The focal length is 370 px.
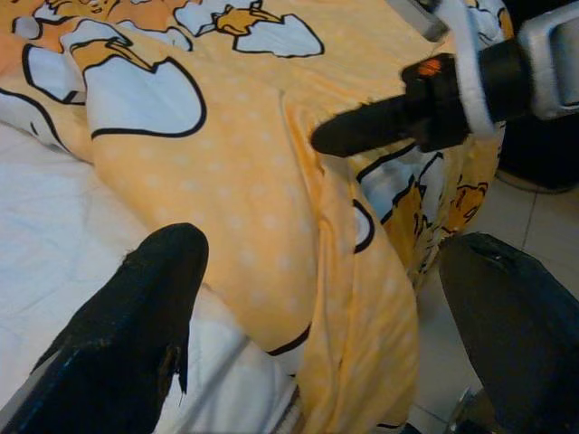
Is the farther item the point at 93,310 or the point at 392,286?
the point at 392,286

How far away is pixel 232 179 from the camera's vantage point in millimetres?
281

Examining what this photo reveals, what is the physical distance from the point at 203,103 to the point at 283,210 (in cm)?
13.0

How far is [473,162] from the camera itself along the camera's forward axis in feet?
2.232

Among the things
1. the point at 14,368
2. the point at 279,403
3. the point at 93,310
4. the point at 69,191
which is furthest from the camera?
the point at 69,191

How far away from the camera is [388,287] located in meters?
0.284

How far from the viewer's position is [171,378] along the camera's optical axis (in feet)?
0.254

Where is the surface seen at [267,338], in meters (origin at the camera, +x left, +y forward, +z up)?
(0.017, 0.256, -0.082)

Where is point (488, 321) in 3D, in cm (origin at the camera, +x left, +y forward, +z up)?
(-4.2, 7.8, -2.2)

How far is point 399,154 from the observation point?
0.372m

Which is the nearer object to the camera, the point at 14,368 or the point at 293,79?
the point at 14,368

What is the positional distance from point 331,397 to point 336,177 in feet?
0.534

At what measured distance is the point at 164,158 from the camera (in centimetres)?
28.8

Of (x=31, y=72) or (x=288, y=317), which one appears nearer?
(x=288, y=317)

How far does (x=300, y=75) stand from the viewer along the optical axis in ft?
1.380

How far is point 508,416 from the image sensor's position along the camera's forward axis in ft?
0.234

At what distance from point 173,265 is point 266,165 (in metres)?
0.219

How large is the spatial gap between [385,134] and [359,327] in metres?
0.140

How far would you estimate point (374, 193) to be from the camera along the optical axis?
0.339m

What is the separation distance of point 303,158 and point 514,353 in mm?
242

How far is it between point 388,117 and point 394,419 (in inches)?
11.03

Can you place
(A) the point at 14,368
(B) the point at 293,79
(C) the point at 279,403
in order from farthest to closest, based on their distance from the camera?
(B) the point at 293,79
(C) the point at 279,403
(A) the point at 14,368

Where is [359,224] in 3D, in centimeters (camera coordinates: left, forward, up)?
(-5.0, 27.7, -0.4)
